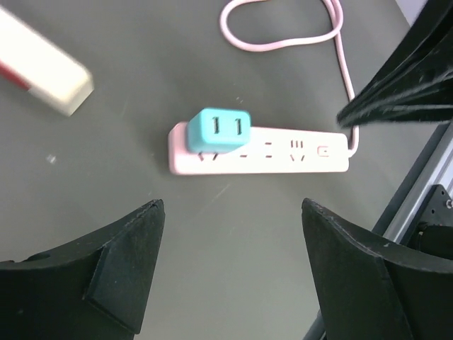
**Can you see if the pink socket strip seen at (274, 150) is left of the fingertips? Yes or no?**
No.

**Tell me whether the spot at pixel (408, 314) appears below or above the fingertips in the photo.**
Below.

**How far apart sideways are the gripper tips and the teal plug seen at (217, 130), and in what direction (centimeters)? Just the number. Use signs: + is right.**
-1.1

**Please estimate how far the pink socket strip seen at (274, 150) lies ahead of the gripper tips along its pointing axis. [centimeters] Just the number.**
11.0

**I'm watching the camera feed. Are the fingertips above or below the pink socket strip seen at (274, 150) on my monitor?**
Below.

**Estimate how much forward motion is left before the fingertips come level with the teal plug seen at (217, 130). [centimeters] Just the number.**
7.0

